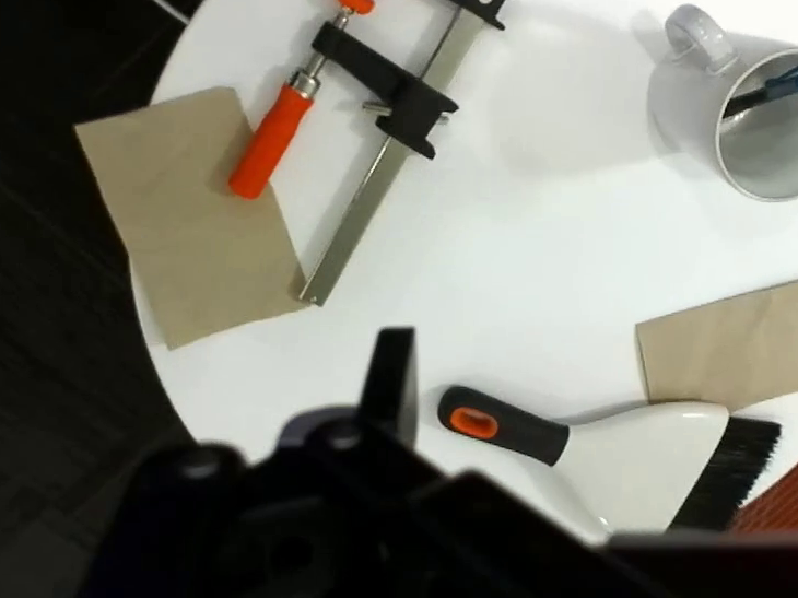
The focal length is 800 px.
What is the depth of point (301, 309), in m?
0.581
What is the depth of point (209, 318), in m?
0.570
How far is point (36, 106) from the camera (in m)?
1.181
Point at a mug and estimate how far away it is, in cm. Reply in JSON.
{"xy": [776, 148], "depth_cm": 51.7}
